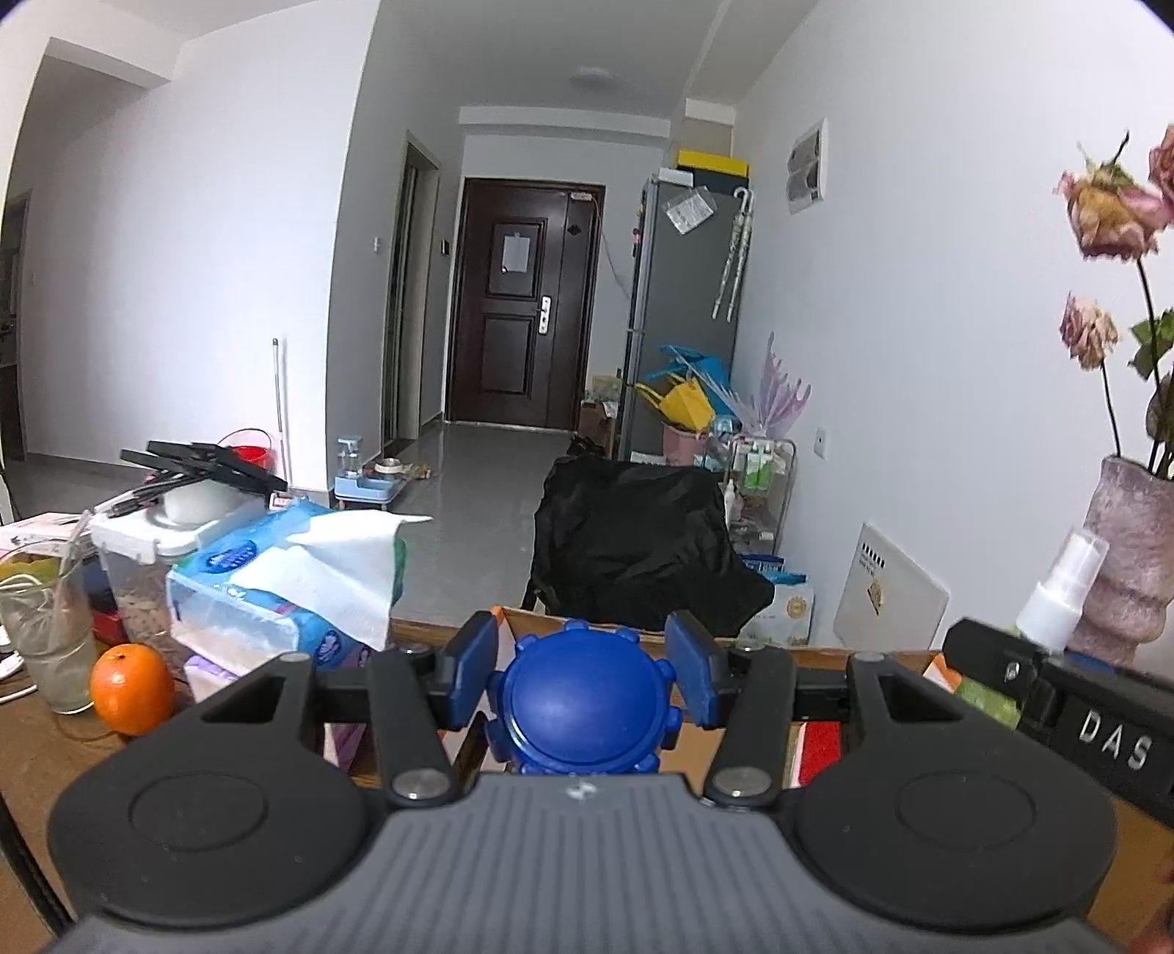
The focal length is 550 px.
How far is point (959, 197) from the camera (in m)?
0.90
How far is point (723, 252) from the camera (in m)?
2.62
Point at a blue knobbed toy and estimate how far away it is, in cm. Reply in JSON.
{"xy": [580, 700], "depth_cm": 12.3}
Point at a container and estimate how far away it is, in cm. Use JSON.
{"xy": [140, 544], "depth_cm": 26.2}
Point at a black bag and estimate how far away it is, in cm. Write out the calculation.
Position in the image: (629, 541)
Opposite edges: (536, 526), (742, 561)
Size in pixels = sqrt((742 - 536)^2 + (561 - 526)^2) = 209 px
Actual size ≈ 51.4 cm
Depth = focal length * actual size / size in pixels = 550 * 51.4 / 209 = 135.3 cm
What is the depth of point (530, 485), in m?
3.25
